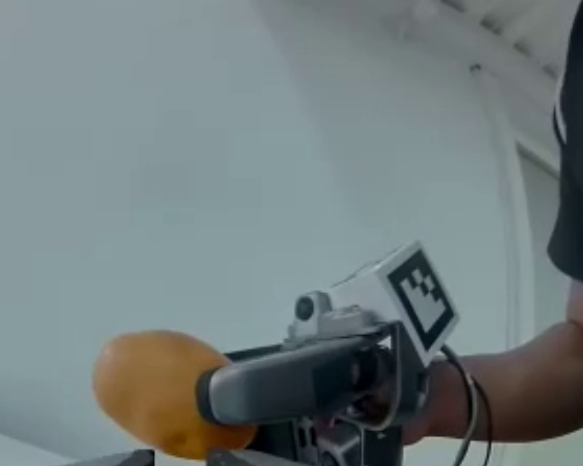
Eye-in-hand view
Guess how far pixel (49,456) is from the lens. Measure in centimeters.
34.4
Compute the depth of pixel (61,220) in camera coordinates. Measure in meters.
0.645
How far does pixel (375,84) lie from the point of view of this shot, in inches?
47.9
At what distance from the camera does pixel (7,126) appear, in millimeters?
668
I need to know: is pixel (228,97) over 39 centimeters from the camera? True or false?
true
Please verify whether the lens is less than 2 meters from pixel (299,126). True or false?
true
